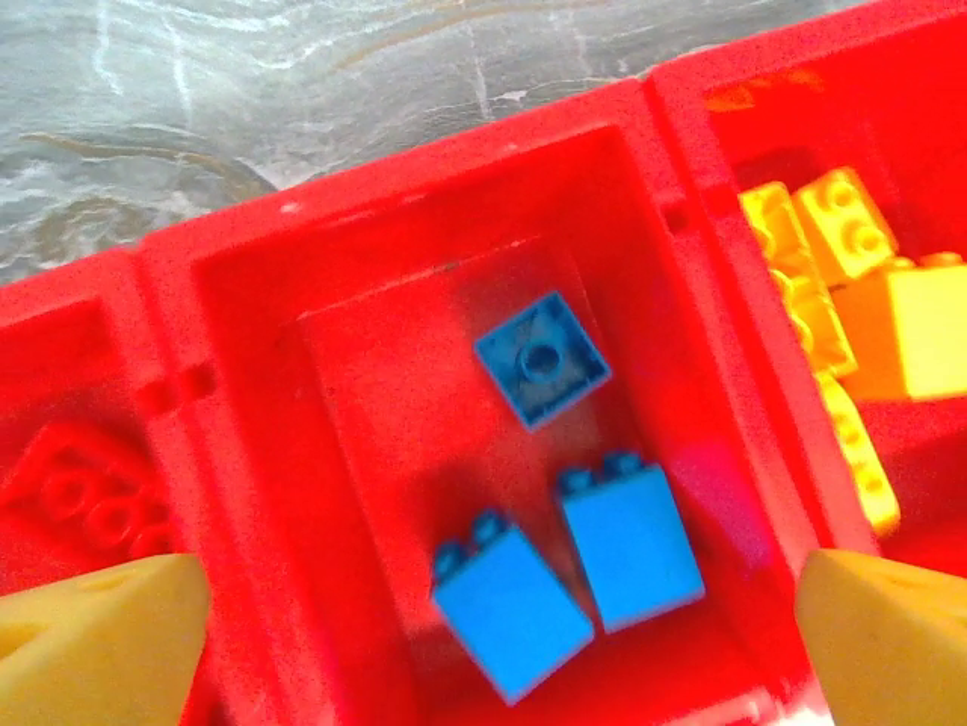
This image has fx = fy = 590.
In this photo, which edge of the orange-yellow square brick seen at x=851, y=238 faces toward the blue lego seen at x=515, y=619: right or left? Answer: Left
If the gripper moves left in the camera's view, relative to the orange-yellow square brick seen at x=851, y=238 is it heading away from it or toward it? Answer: Away from it
